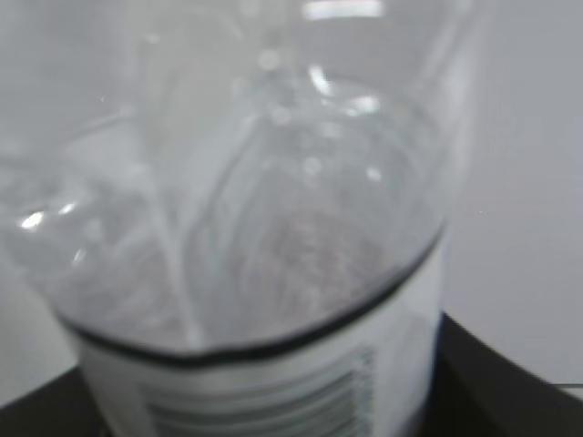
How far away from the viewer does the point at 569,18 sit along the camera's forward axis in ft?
1.045

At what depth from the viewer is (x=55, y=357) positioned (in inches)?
10.18
